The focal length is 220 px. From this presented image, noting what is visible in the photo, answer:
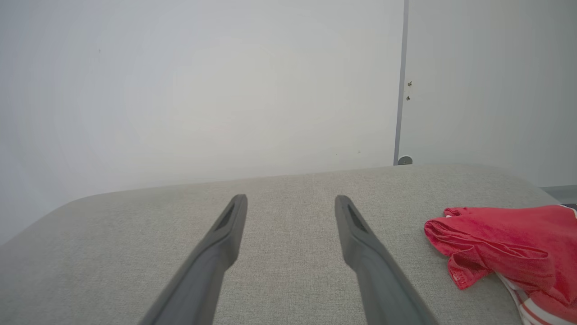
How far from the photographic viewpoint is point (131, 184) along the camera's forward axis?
2.492ft

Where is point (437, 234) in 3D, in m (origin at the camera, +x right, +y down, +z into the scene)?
(0.172, 0.082, 0.253)

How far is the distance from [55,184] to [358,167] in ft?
3.435

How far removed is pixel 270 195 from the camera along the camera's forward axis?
0.417 meters

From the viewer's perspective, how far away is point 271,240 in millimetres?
310

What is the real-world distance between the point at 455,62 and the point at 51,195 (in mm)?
1369

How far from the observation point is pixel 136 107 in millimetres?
643

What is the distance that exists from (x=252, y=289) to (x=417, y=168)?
380mm

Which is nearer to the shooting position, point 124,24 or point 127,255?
point 127,255

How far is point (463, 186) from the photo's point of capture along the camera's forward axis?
1.206 feet

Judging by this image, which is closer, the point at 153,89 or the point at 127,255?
the point at 127,255

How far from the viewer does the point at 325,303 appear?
0.228 meters

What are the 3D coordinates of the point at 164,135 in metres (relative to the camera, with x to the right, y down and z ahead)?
(-0.373, -0.084, 0.675)

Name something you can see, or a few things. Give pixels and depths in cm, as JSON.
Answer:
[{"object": "garment", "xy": [505, 245], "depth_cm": 19.9}]

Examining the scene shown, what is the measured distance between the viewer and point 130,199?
51.9 centimetres

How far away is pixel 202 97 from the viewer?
621 mm

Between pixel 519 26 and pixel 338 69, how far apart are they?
1.469 feet

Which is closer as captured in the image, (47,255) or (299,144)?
(47,255)
